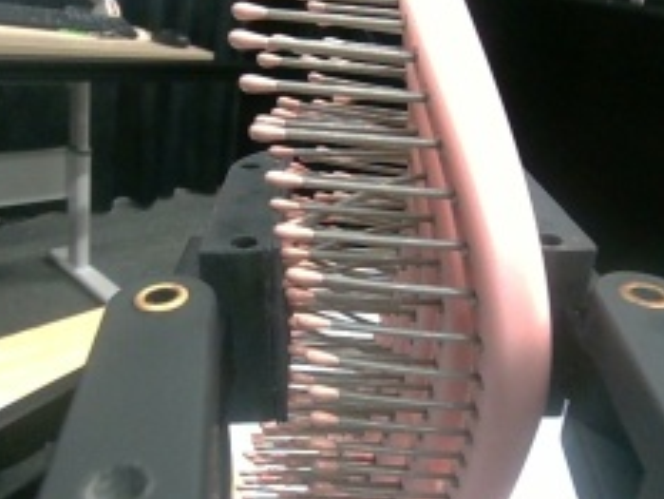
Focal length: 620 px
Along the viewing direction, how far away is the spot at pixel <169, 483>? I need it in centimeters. 5.1 centimeters
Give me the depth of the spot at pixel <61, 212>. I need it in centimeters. 223.3 centimeters
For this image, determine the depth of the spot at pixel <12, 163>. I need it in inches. 64.8 inches
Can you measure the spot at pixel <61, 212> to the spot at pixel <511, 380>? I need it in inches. 93.7 inches
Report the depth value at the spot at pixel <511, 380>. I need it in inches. 3.1 inches
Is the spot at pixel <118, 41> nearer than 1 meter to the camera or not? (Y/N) N
